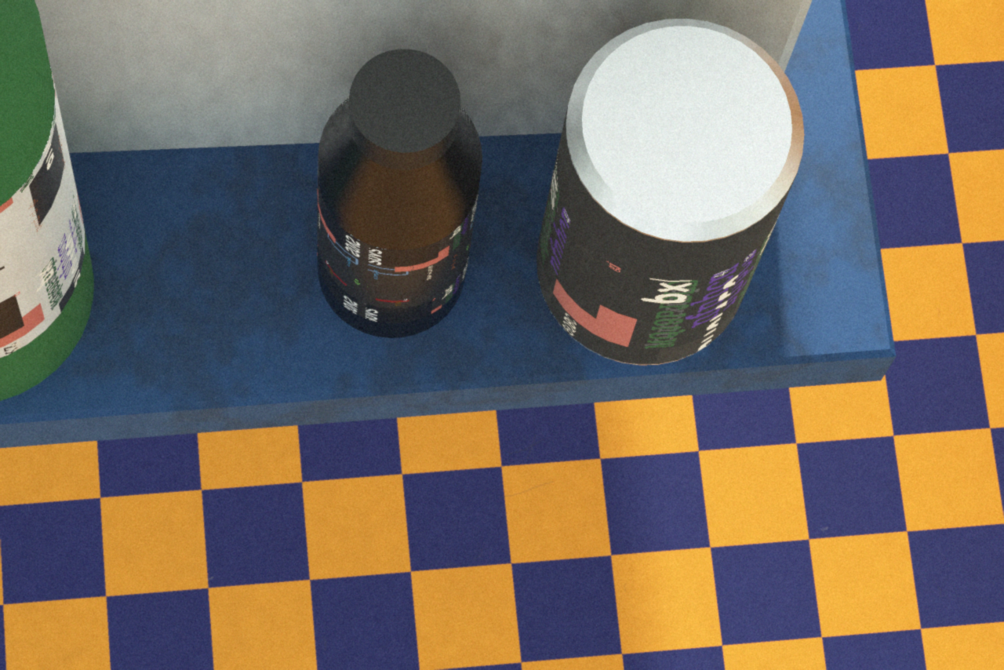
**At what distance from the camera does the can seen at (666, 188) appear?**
81.9 centimetres

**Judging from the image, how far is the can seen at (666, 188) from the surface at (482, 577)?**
88.5 centimetres

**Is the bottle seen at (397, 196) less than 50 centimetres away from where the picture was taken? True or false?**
false

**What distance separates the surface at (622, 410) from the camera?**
171.9 centimetres

